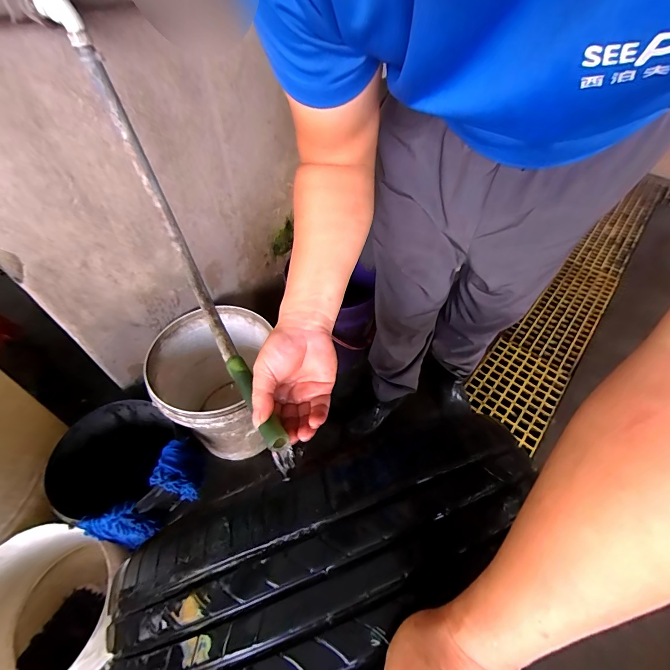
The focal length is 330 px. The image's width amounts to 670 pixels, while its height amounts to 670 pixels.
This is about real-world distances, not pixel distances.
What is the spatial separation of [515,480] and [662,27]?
38.8 cm

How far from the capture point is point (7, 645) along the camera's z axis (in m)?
0.690

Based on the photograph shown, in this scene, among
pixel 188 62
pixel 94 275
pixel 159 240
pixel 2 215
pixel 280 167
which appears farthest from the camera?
pixel 280 167

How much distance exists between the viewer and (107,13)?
0.446m

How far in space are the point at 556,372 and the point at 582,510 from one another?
1.230m

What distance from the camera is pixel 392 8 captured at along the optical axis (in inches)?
7.86

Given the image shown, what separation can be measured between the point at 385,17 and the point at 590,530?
12.73 inches

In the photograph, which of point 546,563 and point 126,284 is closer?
point 546,563

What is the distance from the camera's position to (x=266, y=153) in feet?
2.558

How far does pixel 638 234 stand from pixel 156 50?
2211mm

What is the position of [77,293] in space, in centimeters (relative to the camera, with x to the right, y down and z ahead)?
(-48.6, -7.8, 62.1)

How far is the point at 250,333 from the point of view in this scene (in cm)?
88.9

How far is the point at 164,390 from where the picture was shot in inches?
35.14

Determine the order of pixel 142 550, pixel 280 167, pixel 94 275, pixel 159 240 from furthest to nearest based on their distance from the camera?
pixel 280 167, pixel 159 240, pixel 94 275, pixel 142 550

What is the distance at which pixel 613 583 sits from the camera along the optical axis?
16.9 cm

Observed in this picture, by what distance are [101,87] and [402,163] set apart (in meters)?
0.385

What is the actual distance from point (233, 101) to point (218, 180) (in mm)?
152

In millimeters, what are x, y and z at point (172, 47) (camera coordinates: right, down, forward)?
(-261, -462, 526)

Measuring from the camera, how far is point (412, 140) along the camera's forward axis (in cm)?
45.3

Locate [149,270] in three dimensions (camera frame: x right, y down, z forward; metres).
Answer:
(-0.402, -0.140, 0.711)

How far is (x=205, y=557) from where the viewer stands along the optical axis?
29.9cm
